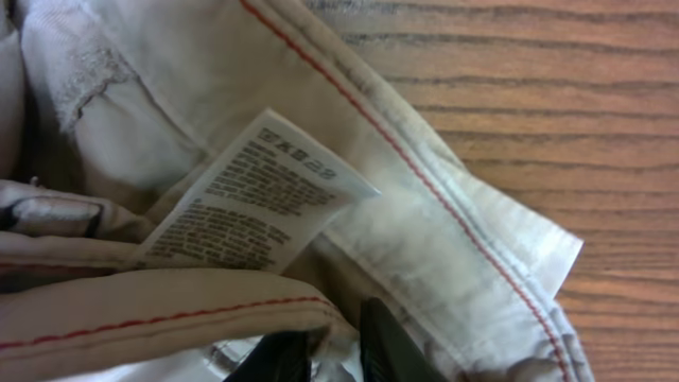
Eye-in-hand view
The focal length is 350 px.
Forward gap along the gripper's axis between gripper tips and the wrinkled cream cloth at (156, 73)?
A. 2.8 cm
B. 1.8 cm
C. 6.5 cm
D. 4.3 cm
A
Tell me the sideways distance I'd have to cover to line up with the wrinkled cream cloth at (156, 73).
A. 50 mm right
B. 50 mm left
B
